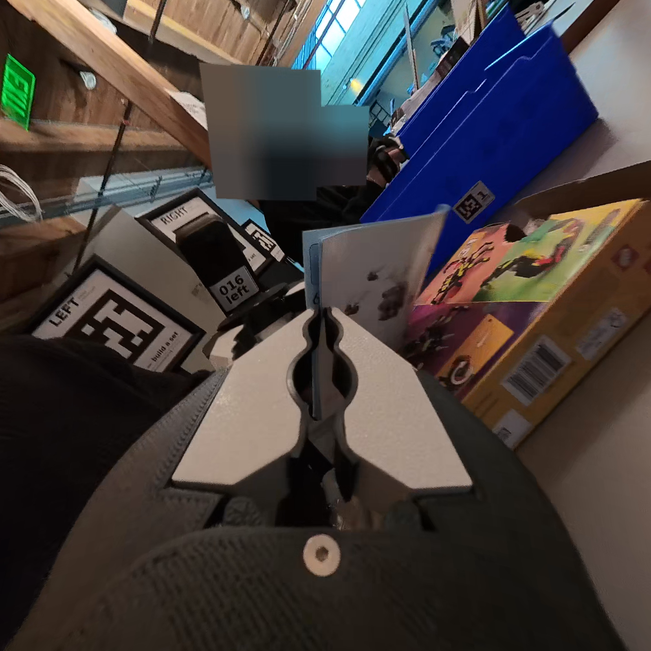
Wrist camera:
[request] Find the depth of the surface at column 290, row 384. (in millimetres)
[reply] 89 millimetres
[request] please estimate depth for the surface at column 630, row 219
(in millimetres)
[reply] 151 millimetres
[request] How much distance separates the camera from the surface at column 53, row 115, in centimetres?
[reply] 310 centimetres
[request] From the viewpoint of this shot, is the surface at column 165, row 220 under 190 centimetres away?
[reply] yes
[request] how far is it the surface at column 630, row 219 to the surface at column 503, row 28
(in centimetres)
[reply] 75 centimetres
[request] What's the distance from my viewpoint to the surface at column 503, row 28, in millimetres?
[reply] 644 millimetres
